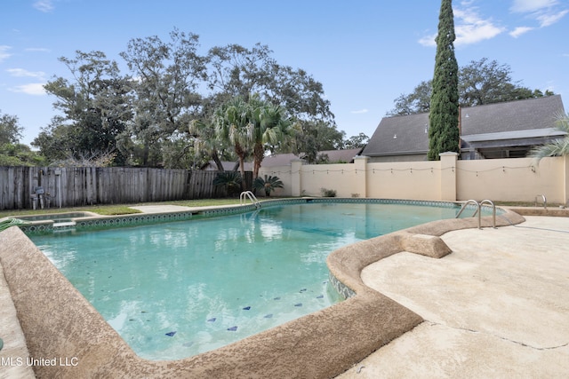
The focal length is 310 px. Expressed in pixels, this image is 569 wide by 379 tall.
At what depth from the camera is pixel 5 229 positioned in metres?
6.13

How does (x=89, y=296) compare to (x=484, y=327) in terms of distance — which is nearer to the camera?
(x=484, y=327)

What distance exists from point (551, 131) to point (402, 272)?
1537 cm

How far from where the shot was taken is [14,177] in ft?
34.2

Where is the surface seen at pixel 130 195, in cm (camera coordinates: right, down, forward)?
(-662, 27, 1341)

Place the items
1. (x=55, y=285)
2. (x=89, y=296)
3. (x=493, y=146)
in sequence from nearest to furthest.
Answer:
(x=55, y=285) → (x=89, y=296) → (x=493, y=146)

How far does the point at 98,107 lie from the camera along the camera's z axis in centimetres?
2228

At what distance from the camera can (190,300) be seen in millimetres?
3635

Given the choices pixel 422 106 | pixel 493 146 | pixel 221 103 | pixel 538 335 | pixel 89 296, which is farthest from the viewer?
pixel 422 106

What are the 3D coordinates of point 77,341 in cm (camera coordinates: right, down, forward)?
(-122, 90, 185)

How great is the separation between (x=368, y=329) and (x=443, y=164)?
548 inches

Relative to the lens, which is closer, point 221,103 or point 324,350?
point 324,350

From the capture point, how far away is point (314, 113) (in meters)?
20.2

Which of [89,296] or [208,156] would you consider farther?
[208,156]

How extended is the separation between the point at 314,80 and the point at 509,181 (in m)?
12.2

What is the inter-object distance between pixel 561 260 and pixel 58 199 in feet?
45.5

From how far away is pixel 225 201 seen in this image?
549 inches

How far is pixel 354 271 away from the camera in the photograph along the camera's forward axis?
140 inches

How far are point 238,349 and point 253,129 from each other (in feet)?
43.8

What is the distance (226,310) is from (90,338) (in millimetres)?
1664

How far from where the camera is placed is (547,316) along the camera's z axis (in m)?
2.48

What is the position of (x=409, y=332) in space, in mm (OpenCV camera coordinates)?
(889, 1018, 2223)

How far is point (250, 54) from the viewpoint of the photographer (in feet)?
61.2
